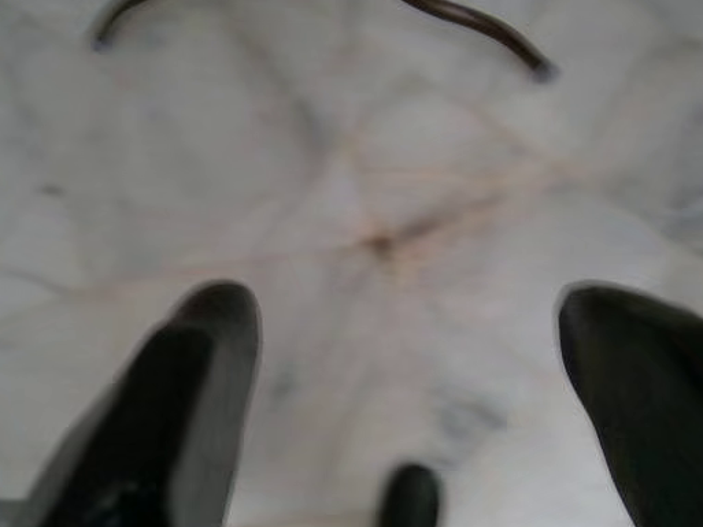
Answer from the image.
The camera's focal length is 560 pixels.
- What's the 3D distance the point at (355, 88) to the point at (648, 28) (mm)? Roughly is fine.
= 427
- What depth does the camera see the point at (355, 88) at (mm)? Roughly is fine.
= 780
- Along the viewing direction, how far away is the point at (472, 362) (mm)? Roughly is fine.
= 646
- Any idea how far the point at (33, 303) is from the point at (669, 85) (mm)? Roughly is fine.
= 948
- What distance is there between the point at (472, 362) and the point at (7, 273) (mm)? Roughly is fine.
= 656
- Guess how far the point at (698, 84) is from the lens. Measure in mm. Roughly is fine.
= 793
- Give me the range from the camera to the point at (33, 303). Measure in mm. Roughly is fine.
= 767
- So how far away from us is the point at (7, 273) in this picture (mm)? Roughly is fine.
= 777
